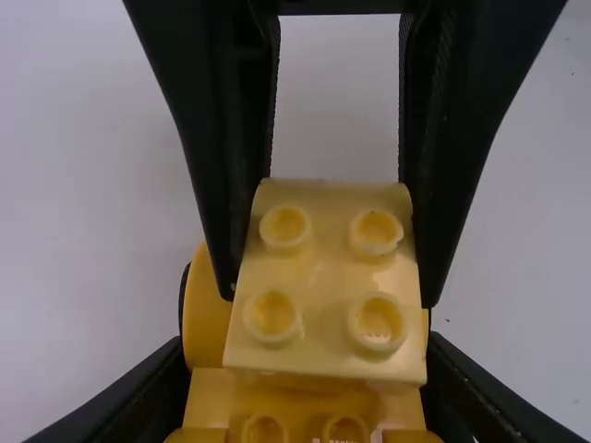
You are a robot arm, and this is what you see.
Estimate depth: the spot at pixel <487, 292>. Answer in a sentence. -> The spot at pixel <487, 292> is at a depth of 11.7 cm.
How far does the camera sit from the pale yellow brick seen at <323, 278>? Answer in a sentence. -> Seen from the camera, the pale yellow brick seen at <323, 278> lies at a depth of 6.5 cm.
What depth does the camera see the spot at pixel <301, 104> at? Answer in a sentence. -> The spot at pixel <301, 104> appears at a camera distance of 17.5 cm.
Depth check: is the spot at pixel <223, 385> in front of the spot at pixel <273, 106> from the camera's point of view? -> Yes.
